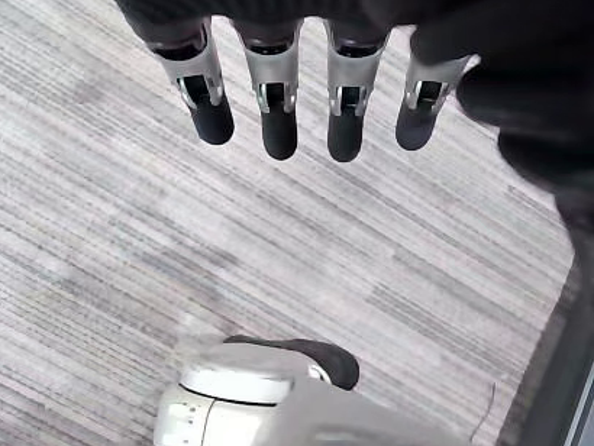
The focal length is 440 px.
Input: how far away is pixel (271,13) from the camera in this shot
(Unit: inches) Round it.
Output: approx. 3 in
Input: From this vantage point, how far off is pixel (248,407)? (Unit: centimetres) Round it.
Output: approx. 29 cm
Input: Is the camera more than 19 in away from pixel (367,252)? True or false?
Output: true
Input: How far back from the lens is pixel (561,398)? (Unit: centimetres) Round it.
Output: approx. 54 cm
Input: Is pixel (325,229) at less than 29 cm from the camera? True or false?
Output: false
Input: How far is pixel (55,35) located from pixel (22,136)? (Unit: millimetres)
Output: approx. 146 mm
